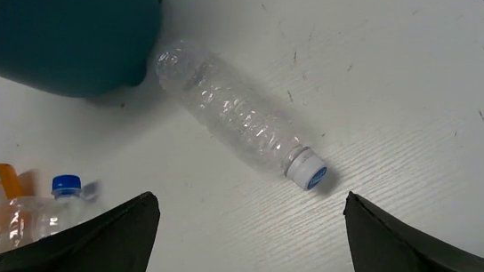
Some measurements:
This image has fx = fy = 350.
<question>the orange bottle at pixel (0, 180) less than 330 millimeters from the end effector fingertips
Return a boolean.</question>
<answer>false</answer>
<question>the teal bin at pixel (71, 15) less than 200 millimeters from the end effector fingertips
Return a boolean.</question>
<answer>false</answer>
